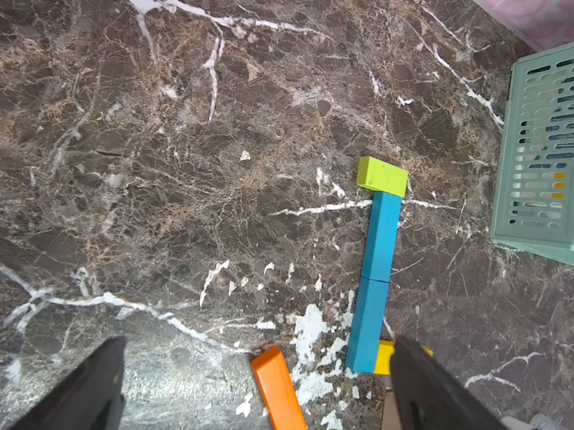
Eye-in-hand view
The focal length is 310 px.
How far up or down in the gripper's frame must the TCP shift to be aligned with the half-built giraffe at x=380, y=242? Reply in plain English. The up/down move of the end effector in its own frame that lines it up with the half-built giraffe at x=380, y=242 is 4.5 inches down.
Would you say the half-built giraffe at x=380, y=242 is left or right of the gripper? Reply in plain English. The lateral correction needed for the half-built giraffe at x=380, y=242 is to the right.
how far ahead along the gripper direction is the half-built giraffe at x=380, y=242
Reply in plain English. Counting only the direction the gripper points, the half-built giraffe at x=380, y=242 is ahead of the jaw tips by 8.2 inches.
